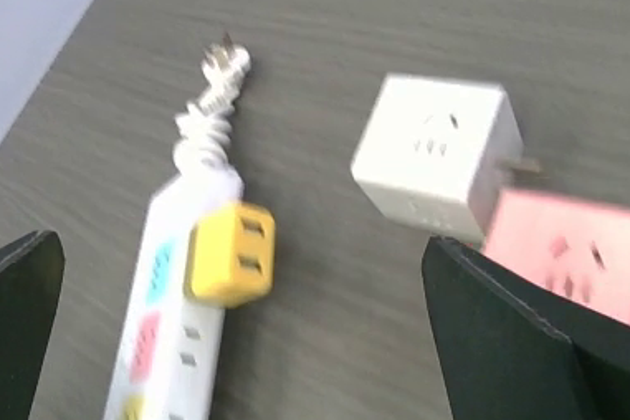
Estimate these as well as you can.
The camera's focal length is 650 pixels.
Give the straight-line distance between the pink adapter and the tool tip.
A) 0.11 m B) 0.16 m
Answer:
B
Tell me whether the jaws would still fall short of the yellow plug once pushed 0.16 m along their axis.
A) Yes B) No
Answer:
B
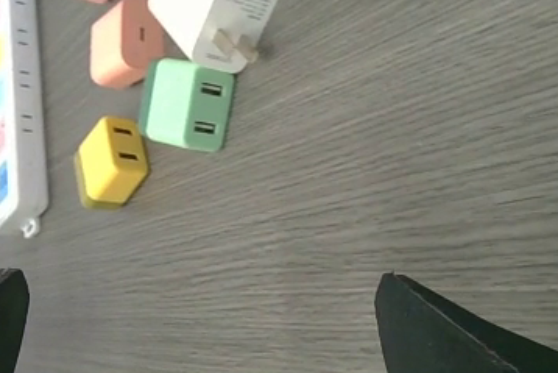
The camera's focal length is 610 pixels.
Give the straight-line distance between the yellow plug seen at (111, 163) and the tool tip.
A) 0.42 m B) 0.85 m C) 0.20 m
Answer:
C
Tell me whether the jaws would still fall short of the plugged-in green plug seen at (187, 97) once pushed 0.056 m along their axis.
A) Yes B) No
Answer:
A
